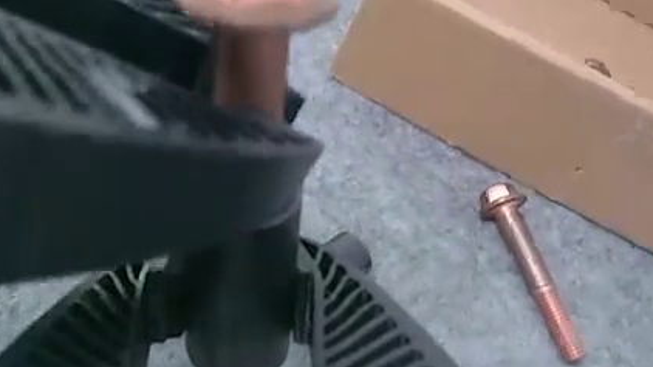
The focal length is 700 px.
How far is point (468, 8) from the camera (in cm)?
28.6
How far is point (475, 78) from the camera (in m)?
0.300
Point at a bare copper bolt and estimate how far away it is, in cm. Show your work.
Position in the image: (502, 200)
Endpoints: (494, 184), (563, 360)
Apparent size = √((563 − 494)² + (360 − 184)²) = 189 px
Real size ≈ 7.3 cm
Depth = focal length × real size / apparent size = 700 × 7.3 / 189 = 27.0 cm
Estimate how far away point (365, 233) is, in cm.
28.4
